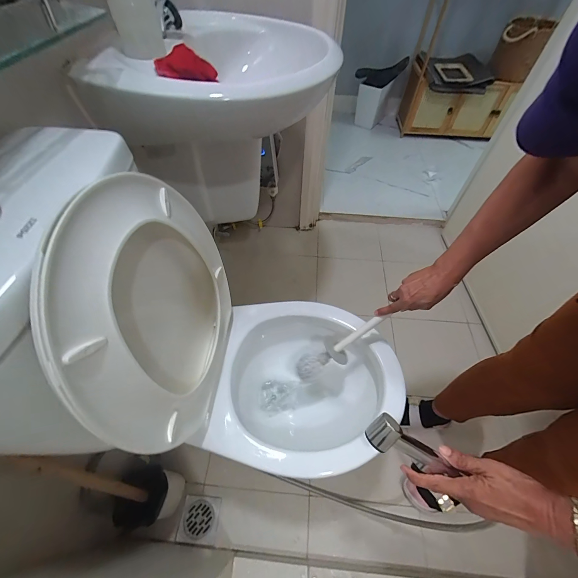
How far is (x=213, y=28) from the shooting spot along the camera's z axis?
2.218 feet

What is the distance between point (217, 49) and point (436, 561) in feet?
4.493

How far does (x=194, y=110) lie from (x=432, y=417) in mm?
956

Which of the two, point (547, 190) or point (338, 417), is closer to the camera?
point (547, 190)

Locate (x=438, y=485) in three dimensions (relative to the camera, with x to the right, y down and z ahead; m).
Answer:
(0.182, 0.238, 0.338)

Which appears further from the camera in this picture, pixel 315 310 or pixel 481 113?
pixel 481 113

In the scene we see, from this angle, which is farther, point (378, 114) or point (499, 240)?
point (378, 114)

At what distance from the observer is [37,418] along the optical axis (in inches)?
11.98

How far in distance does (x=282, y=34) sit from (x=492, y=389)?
3.246 ft

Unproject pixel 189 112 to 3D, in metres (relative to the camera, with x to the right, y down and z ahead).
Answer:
(-0.160, -0.285, 0.448)

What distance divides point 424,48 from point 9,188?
6.455ft

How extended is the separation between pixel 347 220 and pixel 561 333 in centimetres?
107.1

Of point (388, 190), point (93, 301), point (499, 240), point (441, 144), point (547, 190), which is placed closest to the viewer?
point (93, 301)

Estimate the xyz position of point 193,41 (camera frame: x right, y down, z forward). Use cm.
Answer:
(-21.2, -55.1, 62.0)

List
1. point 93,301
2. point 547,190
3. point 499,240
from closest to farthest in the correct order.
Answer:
point 93,301
point 547,190
point 499,240

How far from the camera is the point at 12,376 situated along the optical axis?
285 mm

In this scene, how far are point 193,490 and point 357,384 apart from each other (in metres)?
0.552

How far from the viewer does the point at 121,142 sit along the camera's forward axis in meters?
0.376

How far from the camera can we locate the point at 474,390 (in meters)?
0.648

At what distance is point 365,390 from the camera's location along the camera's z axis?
0.694 meters

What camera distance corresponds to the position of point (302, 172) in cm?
116.5

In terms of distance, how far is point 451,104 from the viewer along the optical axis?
162.6cm

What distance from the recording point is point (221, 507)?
0.766 metres
